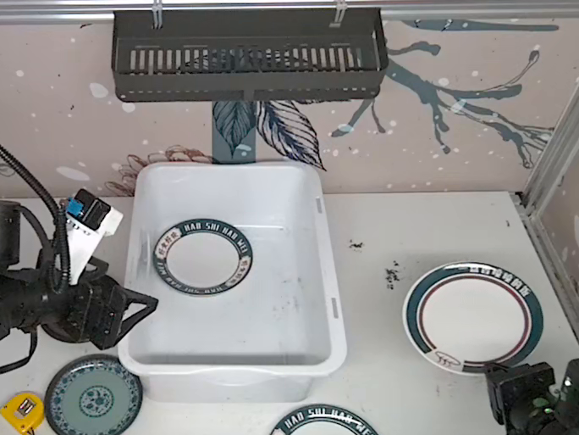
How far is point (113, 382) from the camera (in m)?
0.979
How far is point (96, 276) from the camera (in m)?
0.752
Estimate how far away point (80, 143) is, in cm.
117.8
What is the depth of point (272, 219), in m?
1.195
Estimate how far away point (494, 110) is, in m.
1.131
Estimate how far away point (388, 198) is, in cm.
125.5
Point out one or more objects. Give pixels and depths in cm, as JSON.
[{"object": "teal floral patterned plate", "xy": [90, 400], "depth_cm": 95.8}, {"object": "yellow tape measure", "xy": [27, 410], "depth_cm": 92.8}]
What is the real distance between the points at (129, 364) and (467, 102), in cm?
76.8
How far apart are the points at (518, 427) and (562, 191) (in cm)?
66.0
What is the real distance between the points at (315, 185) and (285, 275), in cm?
16.9
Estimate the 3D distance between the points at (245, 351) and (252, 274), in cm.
15.3
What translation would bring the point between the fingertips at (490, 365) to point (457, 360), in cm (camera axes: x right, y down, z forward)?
-3.6, -0.2, 2.0
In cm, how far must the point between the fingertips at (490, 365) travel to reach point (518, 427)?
12.4
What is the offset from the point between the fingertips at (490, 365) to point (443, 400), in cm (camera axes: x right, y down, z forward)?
-1.0, 7.9, 13.6
